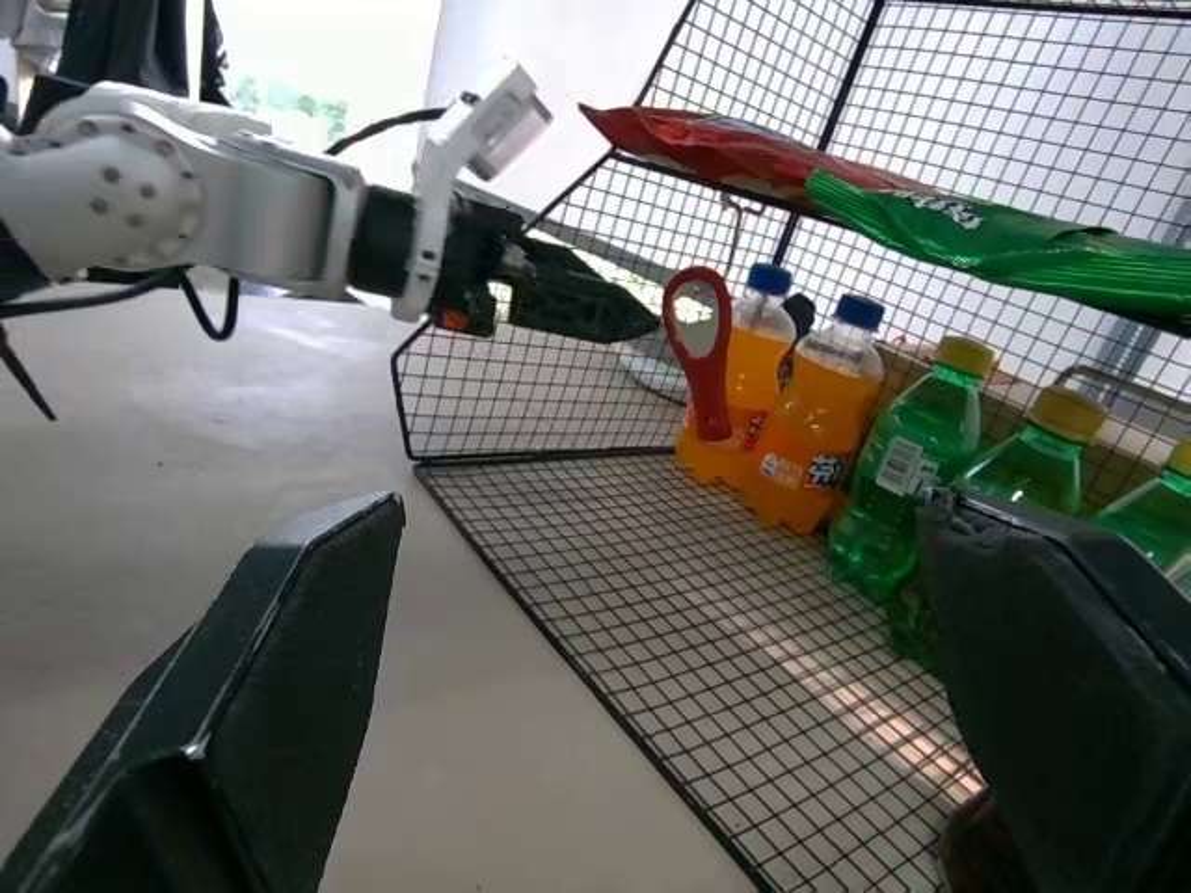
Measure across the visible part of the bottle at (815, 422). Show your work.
Actual size: about 15.3 cm
Edges: (773, 526), (868, 297)
Apparent size = sqrt((868 - 773)^2 + (526 - 297)^2) = 248 px
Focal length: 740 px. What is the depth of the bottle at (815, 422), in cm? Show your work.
Depth = focal length * actual size / apparent size = 740 * 15.3 / 248 = 45.7 cm
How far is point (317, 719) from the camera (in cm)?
7.3
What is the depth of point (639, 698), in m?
0.310
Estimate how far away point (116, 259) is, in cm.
27.2
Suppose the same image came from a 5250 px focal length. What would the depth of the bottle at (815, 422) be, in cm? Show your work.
Depth = focal length * actual size / apparent size = 5250 * 15.3 / 248 = 323.9 cm
